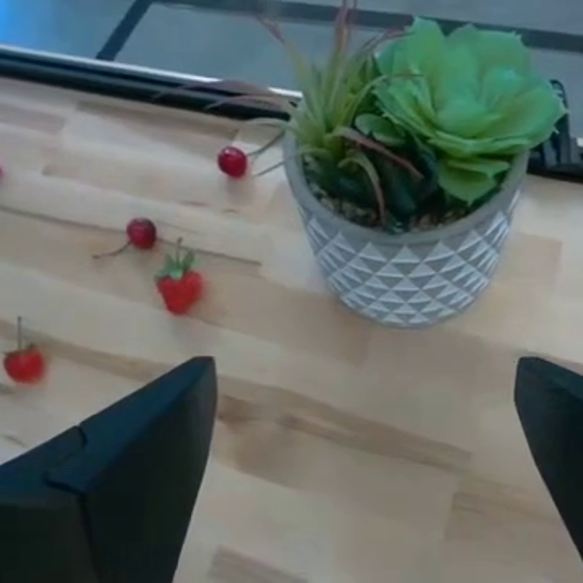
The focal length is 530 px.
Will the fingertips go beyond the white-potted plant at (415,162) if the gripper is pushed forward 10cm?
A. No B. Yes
A.
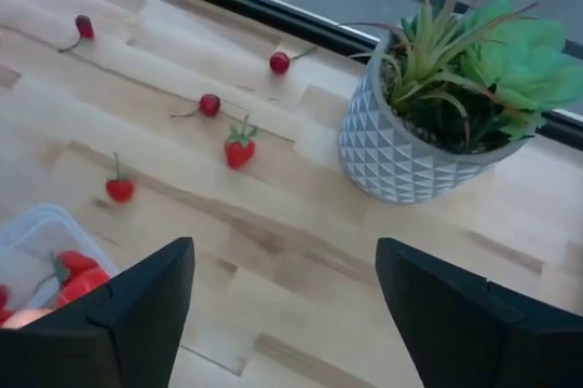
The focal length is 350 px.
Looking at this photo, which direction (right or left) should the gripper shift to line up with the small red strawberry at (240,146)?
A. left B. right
A.
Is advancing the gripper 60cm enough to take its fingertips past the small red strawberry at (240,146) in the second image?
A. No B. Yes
B.
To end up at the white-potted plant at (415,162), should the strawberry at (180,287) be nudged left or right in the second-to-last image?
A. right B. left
A.
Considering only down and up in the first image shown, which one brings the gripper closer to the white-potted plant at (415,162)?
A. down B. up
B.
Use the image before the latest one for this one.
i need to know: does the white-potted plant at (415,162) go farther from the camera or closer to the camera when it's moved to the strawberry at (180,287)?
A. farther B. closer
A.
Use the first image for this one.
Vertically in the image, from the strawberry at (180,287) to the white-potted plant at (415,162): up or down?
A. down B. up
B.
